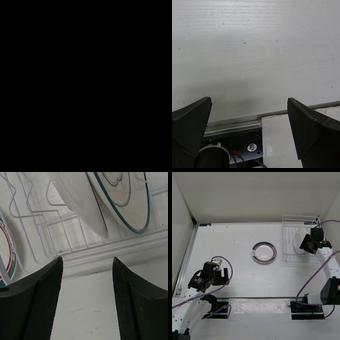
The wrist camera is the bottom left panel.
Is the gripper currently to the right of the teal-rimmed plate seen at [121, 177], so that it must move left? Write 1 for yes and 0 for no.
0

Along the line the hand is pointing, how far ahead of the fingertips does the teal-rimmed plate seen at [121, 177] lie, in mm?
About 105 mm

